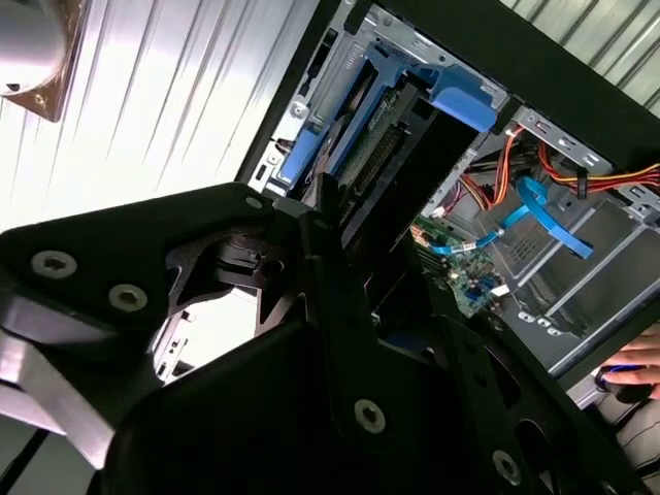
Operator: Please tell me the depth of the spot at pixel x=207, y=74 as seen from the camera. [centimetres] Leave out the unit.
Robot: 42.2
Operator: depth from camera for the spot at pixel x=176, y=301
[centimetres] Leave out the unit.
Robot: 9.8
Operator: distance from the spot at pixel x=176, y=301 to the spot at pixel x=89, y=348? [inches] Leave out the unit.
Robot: 1.3
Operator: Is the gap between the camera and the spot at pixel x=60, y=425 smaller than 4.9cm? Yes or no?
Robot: no
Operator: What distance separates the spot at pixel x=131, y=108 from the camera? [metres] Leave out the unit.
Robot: 0.442
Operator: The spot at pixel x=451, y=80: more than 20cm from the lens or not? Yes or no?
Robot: no
